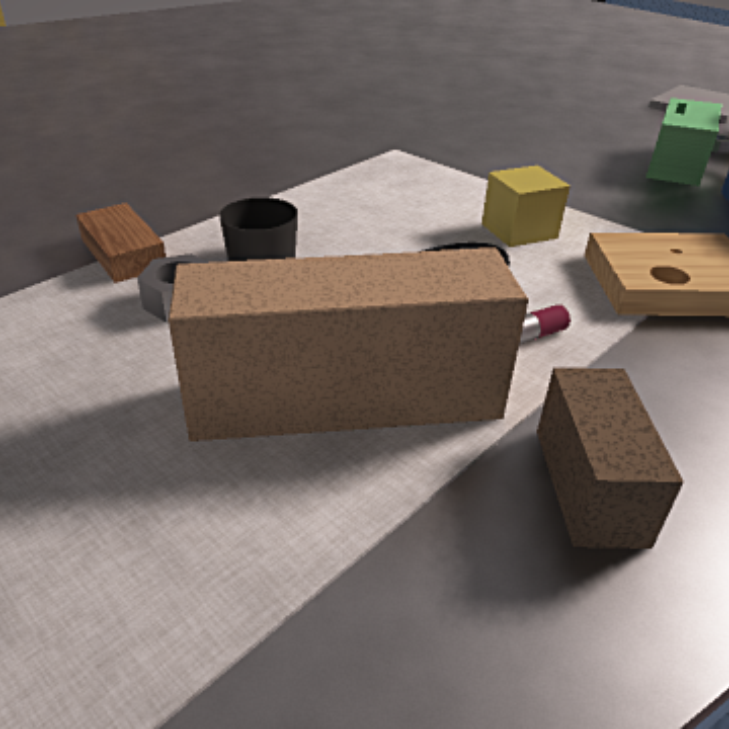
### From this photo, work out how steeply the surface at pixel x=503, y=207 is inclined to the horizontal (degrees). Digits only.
90

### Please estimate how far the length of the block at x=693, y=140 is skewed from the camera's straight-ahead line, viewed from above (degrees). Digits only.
23

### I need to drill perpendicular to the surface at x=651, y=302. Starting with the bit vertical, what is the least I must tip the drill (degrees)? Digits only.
90

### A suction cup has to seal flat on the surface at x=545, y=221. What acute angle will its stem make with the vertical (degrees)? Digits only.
90

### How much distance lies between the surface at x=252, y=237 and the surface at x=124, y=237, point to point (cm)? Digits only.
8.4

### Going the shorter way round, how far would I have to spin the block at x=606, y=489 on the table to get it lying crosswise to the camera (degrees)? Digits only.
89

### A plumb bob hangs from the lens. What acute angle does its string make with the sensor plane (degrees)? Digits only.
37

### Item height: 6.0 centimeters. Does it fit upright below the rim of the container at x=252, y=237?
no

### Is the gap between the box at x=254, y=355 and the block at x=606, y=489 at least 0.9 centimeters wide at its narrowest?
yes

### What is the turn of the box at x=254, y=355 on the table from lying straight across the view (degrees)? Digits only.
8

